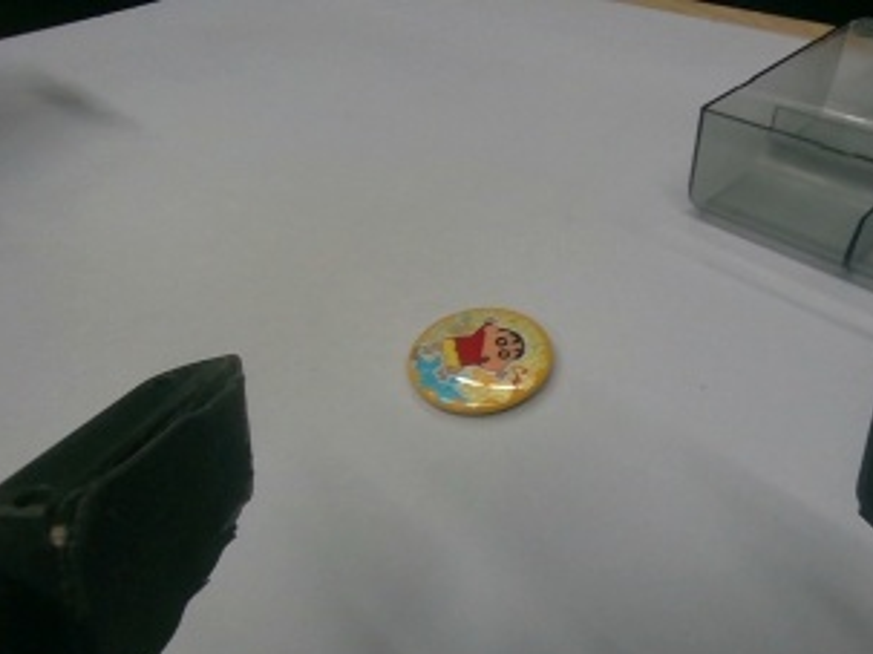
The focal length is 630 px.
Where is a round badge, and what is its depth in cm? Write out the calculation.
Position in the image: (482, 352)
Opposite edges: (410, 361), (551, 361)
Size in pixels = 551 - 410 = 141 px
True size ≈ 4.3 cm
Depth = focal length * true size / size in pixels = 630 * 4.3 / 141 = 19.2 cm
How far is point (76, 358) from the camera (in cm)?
20.6
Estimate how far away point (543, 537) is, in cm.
15.1
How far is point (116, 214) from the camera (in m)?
0.271
